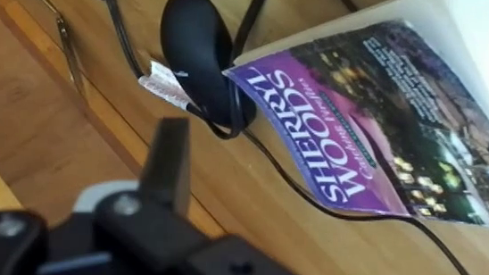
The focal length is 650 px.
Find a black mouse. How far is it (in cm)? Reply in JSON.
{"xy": [193, 29], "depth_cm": 42.3}
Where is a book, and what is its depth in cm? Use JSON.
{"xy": [407, 98], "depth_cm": 26.2}
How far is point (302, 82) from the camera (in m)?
0.32
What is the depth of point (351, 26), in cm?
26.3
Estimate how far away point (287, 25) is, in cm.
37.5
